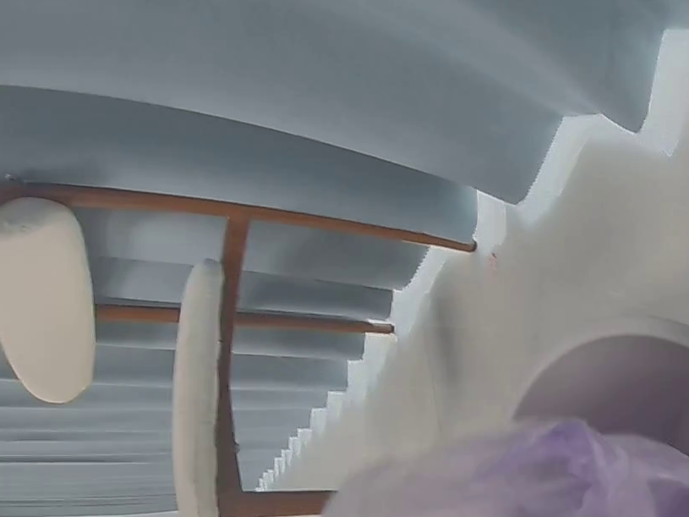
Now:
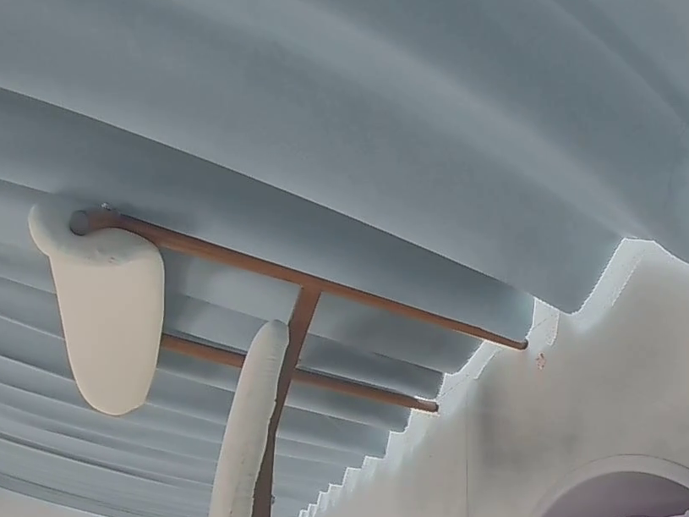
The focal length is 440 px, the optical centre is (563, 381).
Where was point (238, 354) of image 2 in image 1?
[175, 306]
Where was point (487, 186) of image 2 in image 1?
[413, 75]
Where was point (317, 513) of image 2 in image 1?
[292, 459]
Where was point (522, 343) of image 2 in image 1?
[471, 245]
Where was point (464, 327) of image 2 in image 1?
[408, 235]
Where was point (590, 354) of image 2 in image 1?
[544, 245]
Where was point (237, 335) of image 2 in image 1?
[171, 288]
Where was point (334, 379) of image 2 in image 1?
[280, 316]
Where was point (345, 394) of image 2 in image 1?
[295, 330]
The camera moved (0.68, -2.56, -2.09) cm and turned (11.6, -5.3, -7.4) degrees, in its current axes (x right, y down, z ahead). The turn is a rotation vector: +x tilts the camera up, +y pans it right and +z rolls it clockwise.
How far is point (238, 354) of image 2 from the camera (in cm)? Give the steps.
Same point in image 1: (175, 306)
Lens distortion: too large to triangulate
Depth ~ 72.3 cm
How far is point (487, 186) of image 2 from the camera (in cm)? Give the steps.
Same point in image 1: (413, 75)
Lens distortion: too large to triangulate
Depth ~ 51.5 cm
